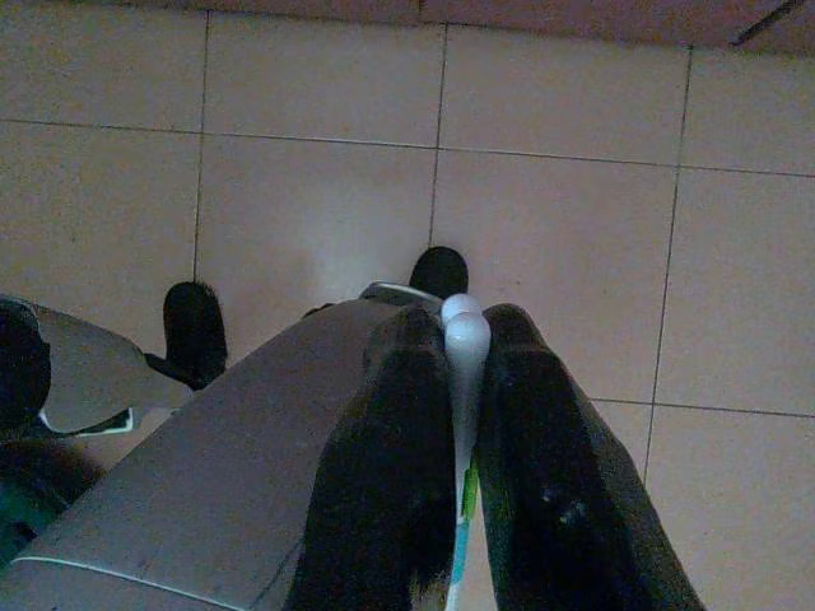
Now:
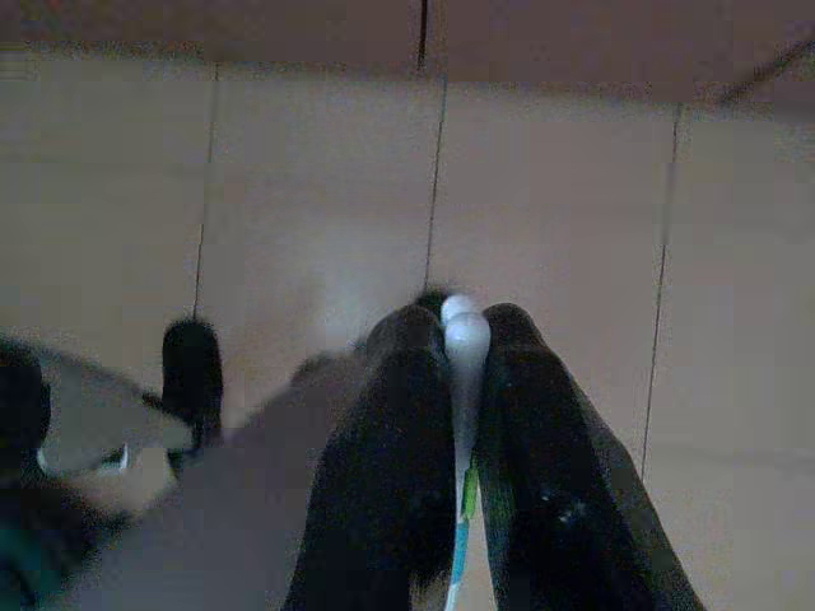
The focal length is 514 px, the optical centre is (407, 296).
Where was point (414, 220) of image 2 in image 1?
[415, 177]
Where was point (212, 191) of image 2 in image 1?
[206, 151]
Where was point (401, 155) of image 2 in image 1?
[401, 109]
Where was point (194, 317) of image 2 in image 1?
[194, 278]
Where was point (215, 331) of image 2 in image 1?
[217, 294]
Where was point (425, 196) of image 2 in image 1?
[427, 152]
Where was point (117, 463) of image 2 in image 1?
[123, 427]
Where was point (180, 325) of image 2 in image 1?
[180, 285]
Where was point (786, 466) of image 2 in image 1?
[795, 423]
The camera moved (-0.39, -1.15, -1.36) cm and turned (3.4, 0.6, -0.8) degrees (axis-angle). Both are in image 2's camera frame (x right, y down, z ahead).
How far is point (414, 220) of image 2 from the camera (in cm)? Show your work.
In image 1: (415, 177)
Lens distortion: small
Corrected for the turn = (415, 177) rotated by (-3.4, -0.6, 0.8) degrees = (411, 209)
Parallax in y = 209 − 220 = -11 px
Pixels from centre = 209 − 296 = -87 px
Depth = (focal length × move down − pixels from centre × move ahead) / parallax = (514 × (-1.15) − (-87) × (-1.36)) / (-11) = (-591.1 − 118.32) / (-11) = -709.42 / (-11) = 64.5 cm
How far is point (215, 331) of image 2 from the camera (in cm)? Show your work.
In image 1: (217, 294)
Lens distortion: small
Corrected for the turn = (217, 294) rotated by (-3.4, -0.6, 0.8) degrees = (210, 322)
Parallax in y = 322 − 331 = -9 px, too small to triangulate
Depth ≈ 66.1 cm
